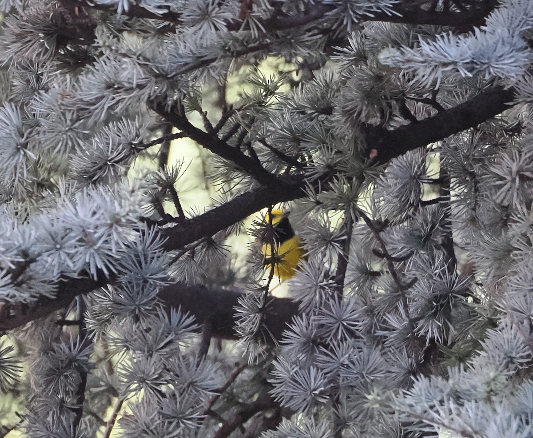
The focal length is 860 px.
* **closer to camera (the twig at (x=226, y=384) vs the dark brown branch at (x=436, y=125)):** the dark brown branch
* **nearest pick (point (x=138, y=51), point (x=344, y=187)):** point (x=138, y=51)
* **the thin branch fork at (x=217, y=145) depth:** 1133 mm
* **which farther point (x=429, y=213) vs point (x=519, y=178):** point (x=429, y=213)
